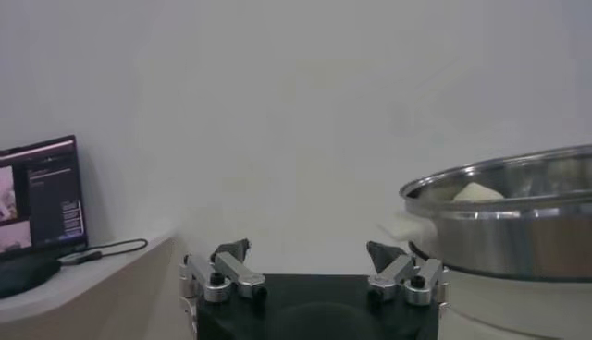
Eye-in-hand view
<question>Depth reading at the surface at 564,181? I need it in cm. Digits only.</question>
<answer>43.0</answer>
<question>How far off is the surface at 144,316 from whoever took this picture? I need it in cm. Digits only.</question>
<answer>71.5</answer>
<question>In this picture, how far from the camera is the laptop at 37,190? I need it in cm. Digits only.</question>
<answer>67.8</answer>
